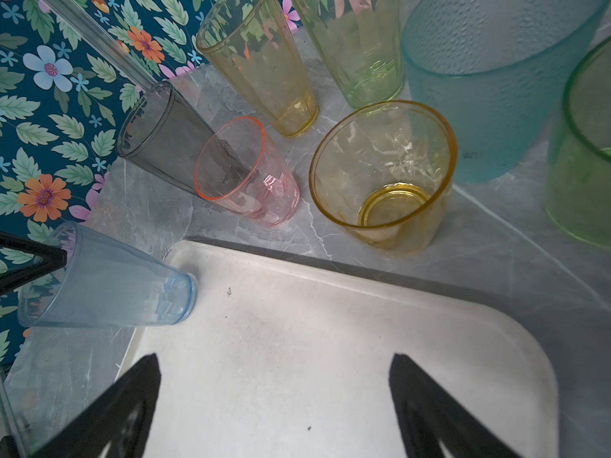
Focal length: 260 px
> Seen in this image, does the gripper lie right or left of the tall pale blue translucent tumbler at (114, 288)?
right
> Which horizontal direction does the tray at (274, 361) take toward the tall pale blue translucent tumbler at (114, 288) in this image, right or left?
left
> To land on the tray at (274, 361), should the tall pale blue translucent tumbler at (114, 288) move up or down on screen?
down
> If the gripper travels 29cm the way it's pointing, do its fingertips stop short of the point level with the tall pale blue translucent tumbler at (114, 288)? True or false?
false
